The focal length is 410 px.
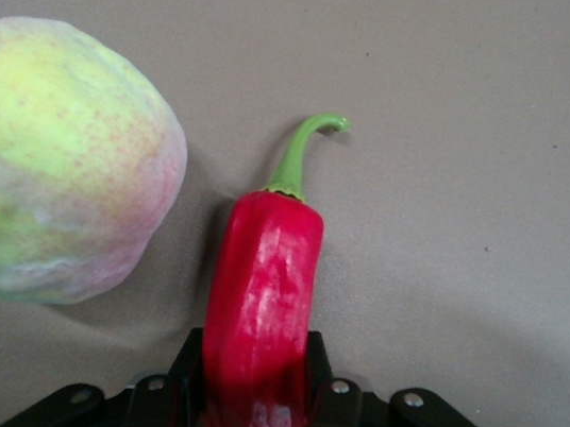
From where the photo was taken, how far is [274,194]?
0.14 meters

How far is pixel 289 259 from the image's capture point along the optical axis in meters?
0.14

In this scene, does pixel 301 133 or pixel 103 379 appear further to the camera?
pixel 301 133

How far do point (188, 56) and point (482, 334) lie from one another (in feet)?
0.59

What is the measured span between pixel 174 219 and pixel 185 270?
0.02 m

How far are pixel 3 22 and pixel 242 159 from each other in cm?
9.1

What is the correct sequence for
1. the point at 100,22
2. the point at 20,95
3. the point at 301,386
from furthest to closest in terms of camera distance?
1. the point at 100,22
2. the point at 301,386
3. the point at 20,95

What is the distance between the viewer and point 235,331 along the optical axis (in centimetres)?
12.8

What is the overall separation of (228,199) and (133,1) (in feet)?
0.29

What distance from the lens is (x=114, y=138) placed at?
100 millimetres

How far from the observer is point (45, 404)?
106mm

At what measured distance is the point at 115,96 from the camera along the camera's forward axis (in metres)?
0.10

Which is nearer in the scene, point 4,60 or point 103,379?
point 4,60

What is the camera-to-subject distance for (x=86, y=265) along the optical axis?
10.5 cm

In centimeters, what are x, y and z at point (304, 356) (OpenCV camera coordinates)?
(0.7, 4.8, 13.8)

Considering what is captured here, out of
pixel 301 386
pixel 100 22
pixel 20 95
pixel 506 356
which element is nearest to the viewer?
pixel 20 95

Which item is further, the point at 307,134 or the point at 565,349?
the point at 565,349

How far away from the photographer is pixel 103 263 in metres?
0.11

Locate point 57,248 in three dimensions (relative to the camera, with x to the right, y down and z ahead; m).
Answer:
(-0.054, 0.008, 0.098)

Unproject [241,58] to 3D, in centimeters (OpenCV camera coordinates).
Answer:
(-1.8, -6.6, 17.6)

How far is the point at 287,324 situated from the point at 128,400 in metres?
0.05

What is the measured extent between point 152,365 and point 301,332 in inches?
2.32

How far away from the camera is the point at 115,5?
0.16 metres
